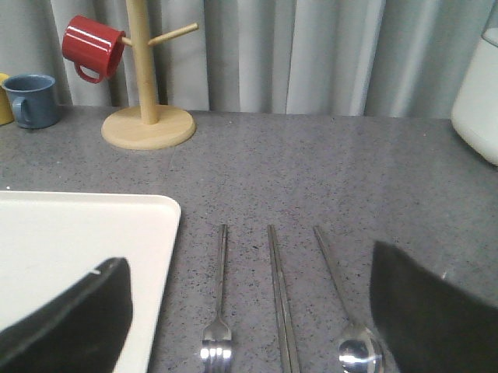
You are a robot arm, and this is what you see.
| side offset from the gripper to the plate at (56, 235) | Left by 21 cm. |
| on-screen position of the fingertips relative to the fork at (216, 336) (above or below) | Above. |
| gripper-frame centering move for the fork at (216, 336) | Left by 3 cm; down by 17 cm. |
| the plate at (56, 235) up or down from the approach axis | Down. |
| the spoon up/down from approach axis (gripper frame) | Down by 18 cm. |
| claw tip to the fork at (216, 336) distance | 23 cm. |
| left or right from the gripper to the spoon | Right. |
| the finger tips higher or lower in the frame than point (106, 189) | Lower. |
